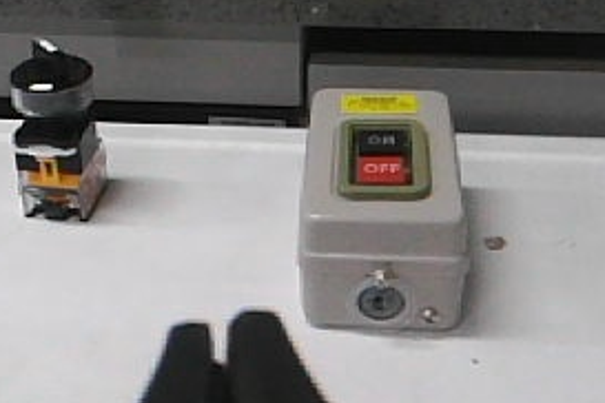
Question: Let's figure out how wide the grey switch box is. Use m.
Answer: 0.057

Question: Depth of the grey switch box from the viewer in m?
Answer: 0.381

